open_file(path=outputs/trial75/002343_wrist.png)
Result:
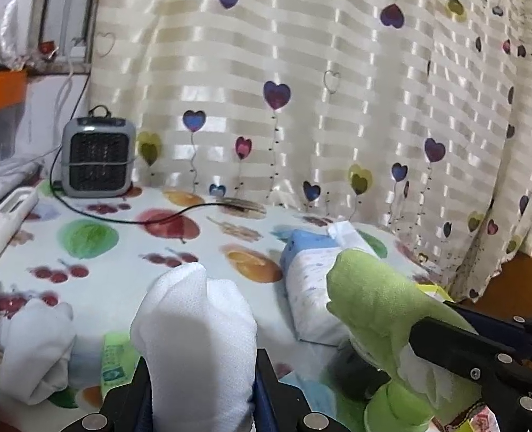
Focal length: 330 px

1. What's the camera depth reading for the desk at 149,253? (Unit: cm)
38.8
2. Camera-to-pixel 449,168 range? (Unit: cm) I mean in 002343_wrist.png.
83.6
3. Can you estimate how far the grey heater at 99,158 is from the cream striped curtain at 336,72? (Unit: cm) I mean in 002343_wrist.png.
50.6
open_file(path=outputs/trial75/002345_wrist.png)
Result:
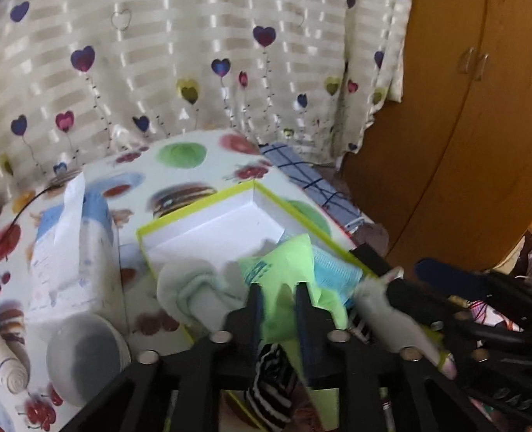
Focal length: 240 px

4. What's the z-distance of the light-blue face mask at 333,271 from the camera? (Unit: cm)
17.0
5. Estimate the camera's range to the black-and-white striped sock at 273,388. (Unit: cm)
12.4
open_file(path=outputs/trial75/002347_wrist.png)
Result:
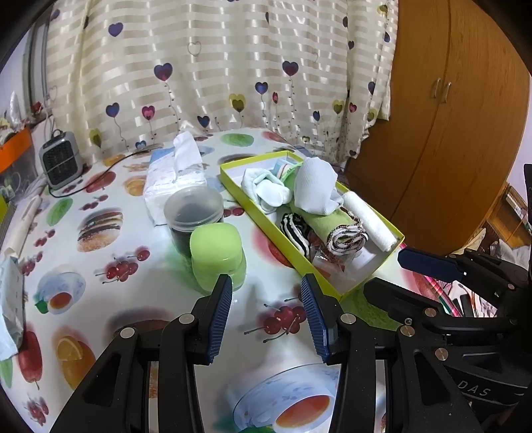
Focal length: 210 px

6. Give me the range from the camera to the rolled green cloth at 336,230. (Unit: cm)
19.3
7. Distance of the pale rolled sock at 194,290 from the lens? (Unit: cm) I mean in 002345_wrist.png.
15.0
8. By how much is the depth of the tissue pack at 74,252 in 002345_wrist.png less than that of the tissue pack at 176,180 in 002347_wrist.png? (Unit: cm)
11.3
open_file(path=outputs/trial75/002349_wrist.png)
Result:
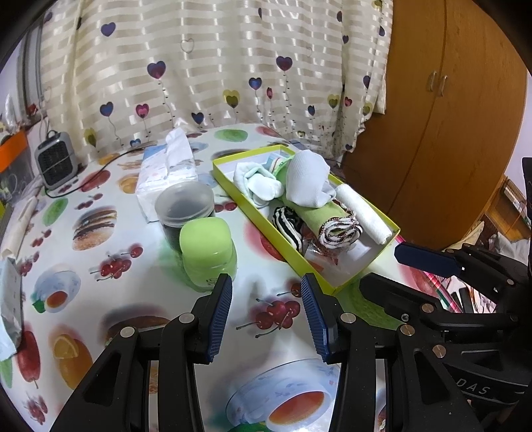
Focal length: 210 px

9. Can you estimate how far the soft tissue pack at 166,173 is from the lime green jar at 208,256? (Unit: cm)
13.9
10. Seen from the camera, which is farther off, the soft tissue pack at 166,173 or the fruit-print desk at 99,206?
fruit-print desk
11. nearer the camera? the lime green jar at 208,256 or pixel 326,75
lime green jar at 208,256
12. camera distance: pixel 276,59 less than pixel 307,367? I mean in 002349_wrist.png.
no
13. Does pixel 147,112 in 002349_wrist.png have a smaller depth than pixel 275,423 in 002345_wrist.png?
no
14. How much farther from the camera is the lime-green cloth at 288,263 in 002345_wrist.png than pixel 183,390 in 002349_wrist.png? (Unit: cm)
9.7
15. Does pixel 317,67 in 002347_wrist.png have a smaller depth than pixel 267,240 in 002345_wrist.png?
no
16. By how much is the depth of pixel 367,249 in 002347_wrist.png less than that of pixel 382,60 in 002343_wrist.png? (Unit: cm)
41.4
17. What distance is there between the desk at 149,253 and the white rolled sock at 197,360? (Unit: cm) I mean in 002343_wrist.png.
33.0
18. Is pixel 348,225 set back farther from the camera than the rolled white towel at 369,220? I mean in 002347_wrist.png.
no
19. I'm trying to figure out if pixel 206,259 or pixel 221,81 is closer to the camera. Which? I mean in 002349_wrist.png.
pixel 206,259
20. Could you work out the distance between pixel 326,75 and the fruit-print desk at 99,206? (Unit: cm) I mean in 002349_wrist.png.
91.4
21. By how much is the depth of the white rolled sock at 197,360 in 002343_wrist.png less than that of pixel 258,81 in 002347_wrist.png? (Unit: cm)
48.2
